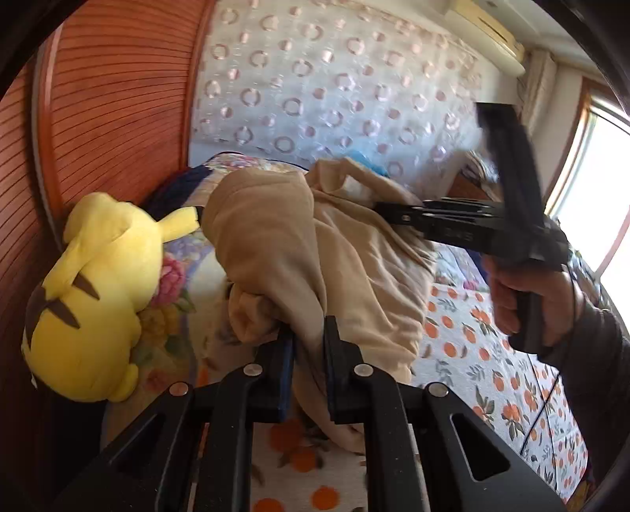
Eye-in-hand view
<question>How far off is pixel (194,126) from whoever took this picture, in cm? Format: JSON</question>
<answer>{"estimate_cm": 145.9}</answer>
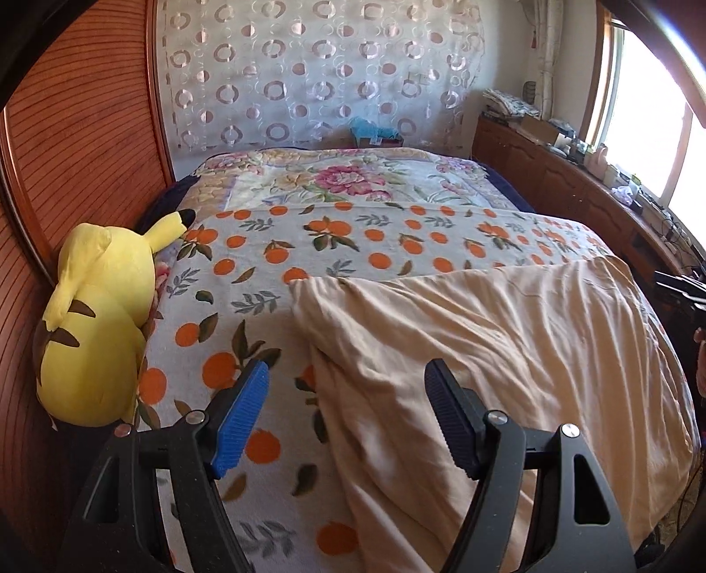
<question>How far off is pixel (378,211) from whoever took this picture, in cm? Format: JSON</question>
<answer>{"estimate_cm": 28.2}</answer>
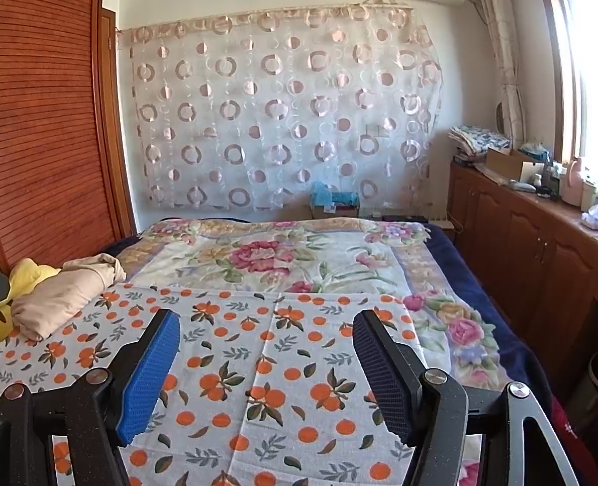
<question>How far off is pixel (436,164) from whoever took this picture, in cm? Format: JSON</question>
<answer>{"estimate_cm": 193.0}</answer>
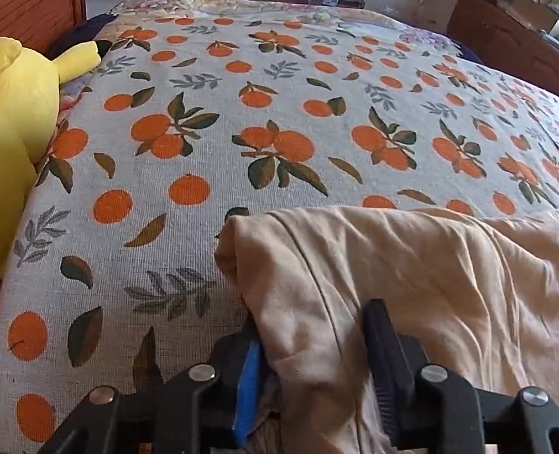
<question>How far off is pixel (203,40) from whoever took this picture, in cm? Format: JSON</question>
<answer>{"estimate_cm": 26.2}</answer>
